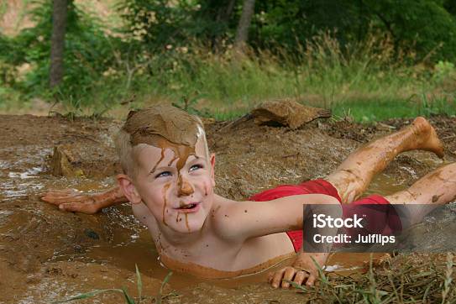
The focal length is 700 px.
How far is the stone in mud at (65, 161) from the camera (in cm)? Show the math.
Edges: (50, 171), (84, 171)
Real size ≈ 21.8 cm
Apparent size = 84 - 50 = 34 px
Distance = focal length · real size / apparent size = 700 · 21.8 / 34 = 448.8 cm
